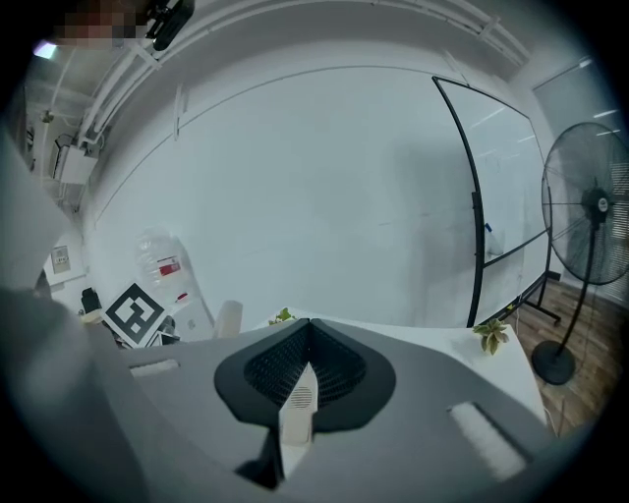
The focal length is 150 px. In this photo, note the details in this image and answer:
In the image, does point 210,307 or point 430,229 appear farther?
point 210,307

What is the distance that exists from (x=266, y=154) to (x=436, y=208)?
0.992 metres

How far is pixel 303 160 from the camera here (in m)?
0.711

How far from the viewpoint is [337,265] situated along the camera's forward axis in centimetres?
77.0

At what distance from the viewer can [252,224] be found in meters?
0.783

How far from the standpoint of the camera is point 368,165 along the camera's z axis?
684 millimetres

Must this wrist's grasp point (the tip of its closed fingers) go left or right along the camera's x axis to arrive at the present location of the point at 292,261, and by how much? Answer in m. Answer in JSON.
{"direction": "left", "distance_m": 0.093}

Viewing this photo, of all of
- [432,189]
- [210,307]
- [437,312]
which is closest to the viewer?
[432,189]

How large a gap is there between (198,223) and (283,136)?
74.6cm

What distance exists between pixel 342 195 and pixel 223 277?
85.0 centimetres

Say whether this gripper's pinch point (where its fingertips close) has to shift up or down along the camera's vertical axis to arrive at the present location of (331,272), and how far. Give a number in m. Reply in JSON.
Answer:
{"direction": "down", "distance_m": 0.077}

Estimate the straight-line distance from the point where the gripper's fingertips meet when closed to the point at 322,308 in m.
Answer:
0.767

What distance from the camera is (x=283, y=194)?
2.445 feet

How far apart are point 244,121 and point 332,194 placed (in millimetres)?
725

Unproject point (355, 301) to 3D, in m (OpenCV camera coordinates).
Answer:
(0.247, 0.297, 0.787)

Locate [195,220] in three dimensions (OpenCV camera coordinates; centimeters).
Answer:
(-75.4, -17.9, 81.8)

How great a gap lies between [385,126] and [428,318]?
119.5 cm

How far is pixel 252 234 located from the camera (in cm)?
79.1

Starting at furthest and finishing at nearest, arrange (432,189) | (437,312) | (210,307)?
1. (210,307)
2. (437,312)
3. (432,189)

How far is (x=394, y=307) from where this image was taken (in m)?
0.772

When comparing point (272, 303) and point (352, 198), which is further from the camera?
point (272, 303)

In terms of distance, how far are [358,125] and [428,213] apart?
616 mm

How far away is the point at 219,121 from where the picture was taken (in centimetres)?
71.3

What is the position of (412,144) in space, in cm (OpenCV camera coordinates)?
(56.6, -57.7, 63.7)

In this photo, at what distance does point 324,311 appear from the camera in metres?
0.813

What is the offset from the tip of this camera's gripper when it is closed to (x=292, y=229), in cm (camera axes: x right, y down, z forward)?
(-9.0, -15.1, 66.0)
